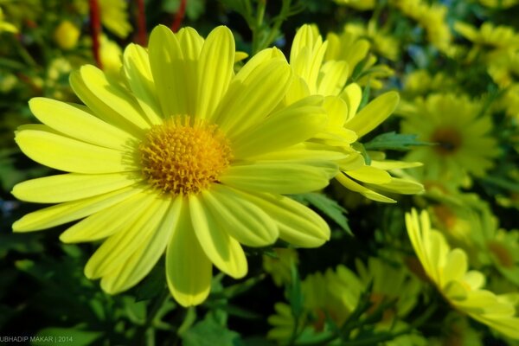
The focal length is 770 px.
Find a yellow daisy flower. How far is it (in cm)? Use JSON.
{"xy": [178, 163], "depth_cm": 15.2}
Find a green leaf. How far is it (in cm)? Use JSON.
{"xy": [394, 142], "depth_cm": 15.6}
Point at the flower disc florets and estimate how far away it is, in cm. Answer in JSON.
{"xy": [184, 156], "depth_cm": 15.3}
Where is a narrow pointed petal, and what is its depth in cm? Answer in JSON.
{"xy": [71, 210], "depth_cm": 13.3}
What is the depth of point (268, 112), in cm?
14.3
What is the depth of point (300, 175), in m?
0.130
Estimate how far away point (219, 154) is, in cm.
15.2
